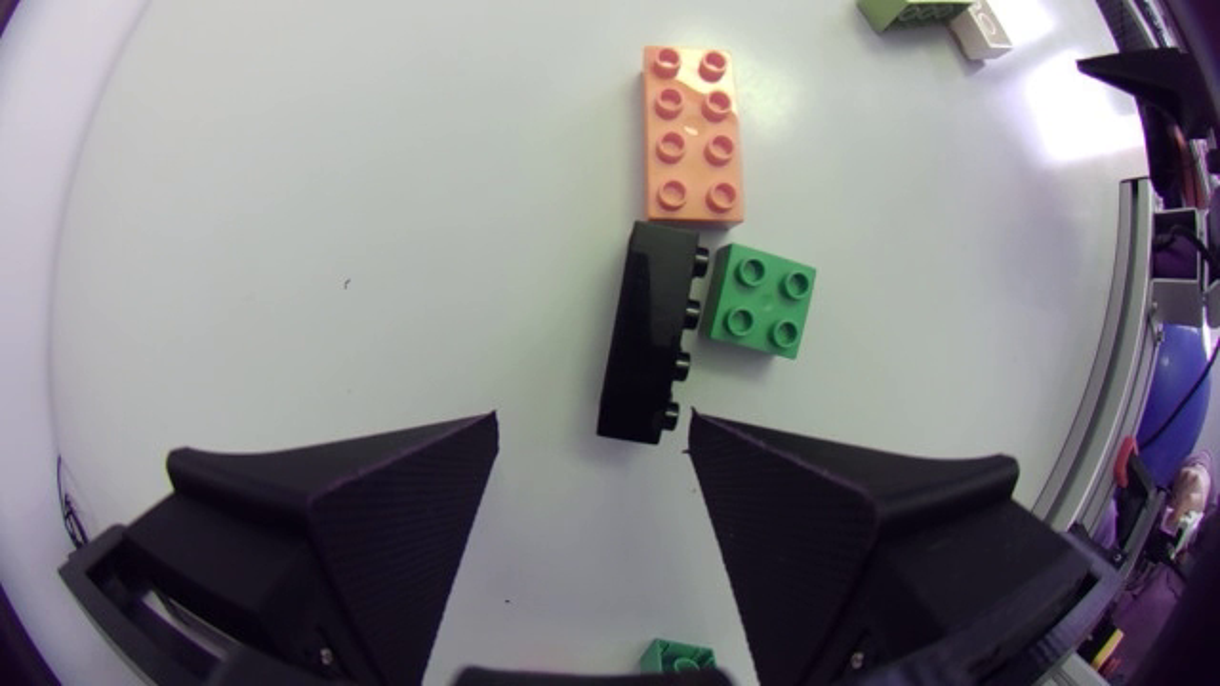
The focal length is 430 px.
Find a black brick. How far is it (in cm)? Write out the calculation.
Position in the image: (649, 334)
Edge pixels: (634, 440), (673, 226)
Apparent size = √((673 − 634)² + (440 − 226)²) = 218 px
Physical size ≈ 6.3 cm
Depth = focal length × physical size / apparent size = 430 × 6.3 / 218 = 12.4 cm
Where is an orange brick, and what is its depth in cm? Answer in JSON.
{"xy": [692, 130], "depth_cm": 12.9}
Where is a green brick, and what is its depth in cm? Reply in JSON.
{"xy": [763, 303], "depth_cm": 13.0}
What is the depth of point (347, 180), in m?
0.156
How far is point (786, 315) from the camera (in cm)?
12.9
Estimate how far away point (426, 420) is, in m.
0.159
